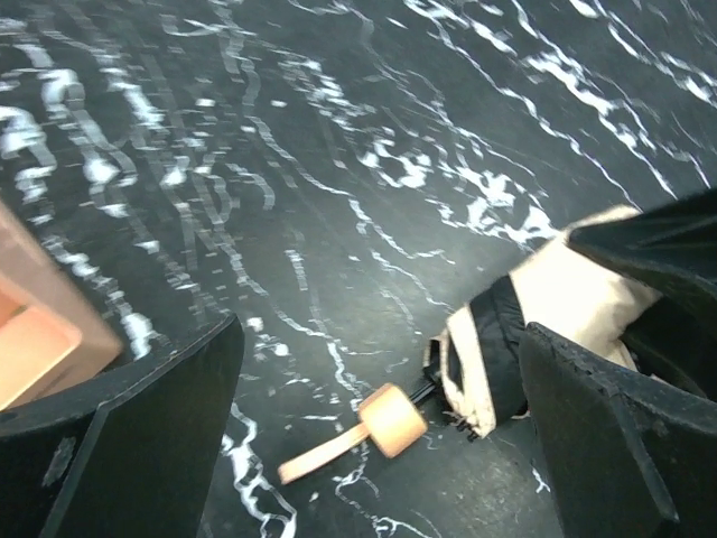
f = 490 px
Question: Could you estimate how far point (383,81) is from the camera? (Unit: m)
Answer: It's roughly 0.327 m from the lens.

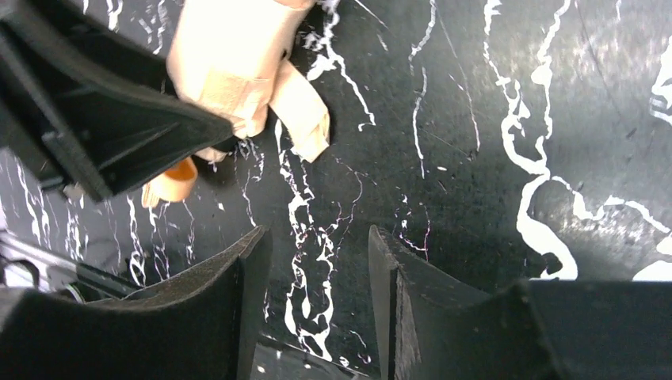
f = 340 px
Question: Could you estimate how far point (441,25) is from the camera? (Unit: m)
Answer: It's roughly 0.160 m from the lens.

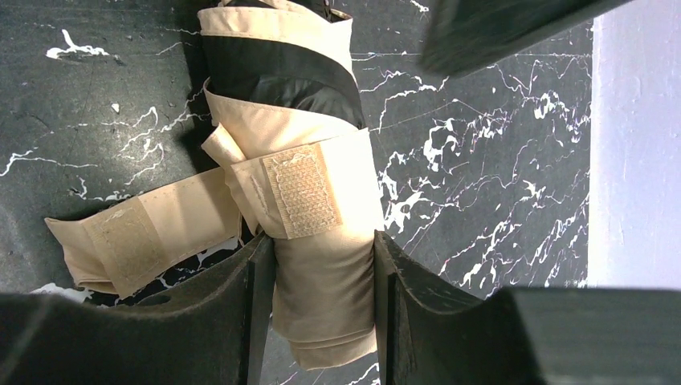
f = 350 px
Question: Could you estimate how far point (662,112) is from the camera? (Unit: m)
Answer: It's roughly 0.444 m from the lens.

